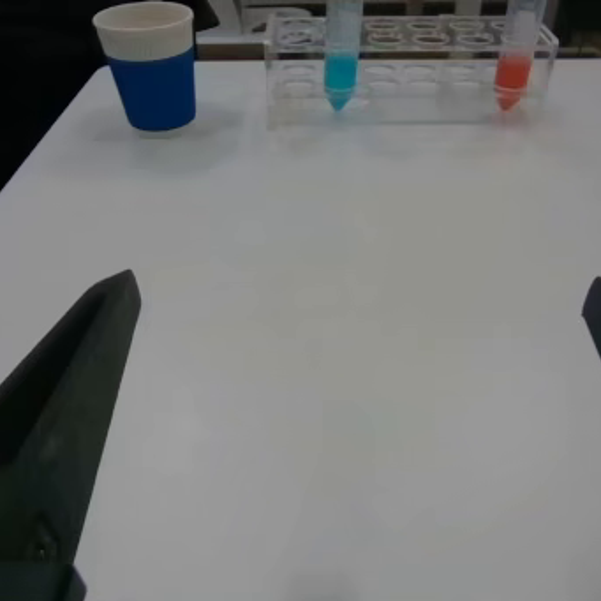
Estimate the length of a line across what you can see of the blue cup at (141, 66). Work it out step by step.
True size ≈ 6.3 cm
Edge pixels: (111, 68), (192, 65)
Size in pixels = sqrt((192 - 111)^2 + (68 - 65)^2) = 81 px
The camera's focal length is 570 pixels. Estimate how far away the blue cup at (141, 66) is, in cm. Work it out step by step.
Distance from the camera = focal length * true size / size in pixels = 570 * 6.3 / 81 = 44.3 cm
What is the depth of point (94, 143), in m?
0.484
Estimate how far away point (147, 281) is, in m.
0.355
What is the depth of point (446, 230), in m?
0.393
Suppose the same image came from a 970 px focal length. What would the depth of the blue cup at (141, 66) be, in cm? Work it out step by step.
Distance from the camera = focal length * true size / size in pixels = 970 * 6.3 / 81 = 75.4 cm
